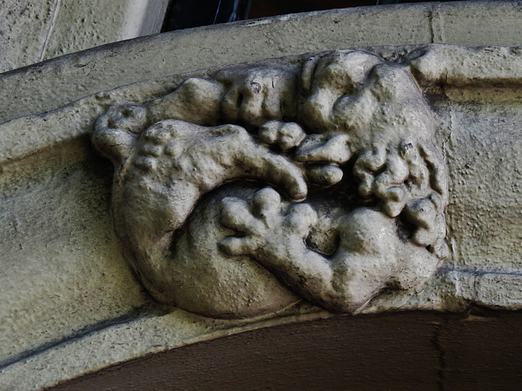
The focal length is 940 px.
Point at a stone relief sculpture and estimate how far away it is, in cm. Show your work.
Position in the image: (280, 185)
Endpoints: (114, 199), (444, 173)
Apparent size = √((444 - 114)² + (199 - 173)²) = 331 px
Real size ≈ 38.0 cm
Distance from the camera = focal length × real size / apparent size = 940 × 38.0 / 331 = 107.9 cm
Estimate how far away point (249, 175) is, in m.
1.091
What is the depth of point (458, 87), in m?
1.167
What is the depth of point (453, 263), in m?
1.107
